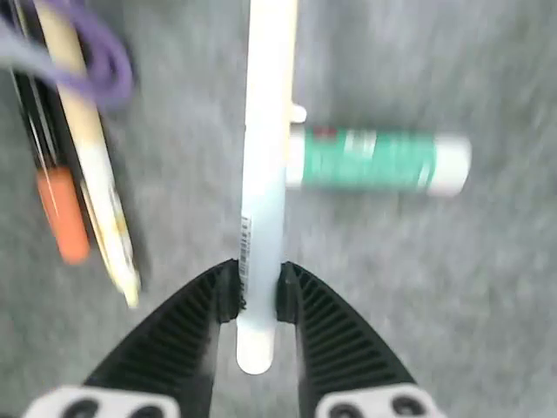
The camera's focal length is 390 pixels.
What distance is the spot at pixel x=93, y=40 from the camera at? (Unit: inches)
I'd say 5.7 inches.
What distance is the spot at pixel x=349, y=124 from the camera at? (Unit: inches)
I'd say 6.3 inches.
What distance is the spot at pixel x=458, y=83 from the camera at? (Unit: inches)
I'd say 6.1 inches.
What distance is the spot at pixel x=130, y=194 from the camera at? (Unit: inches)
I'd say 6.7 inches.
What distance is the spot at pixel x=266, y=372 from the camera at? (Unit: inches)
I'd say 8.2 inches.
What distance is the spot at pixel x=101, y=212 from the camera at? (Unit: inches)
I'd say 6.4 inches.
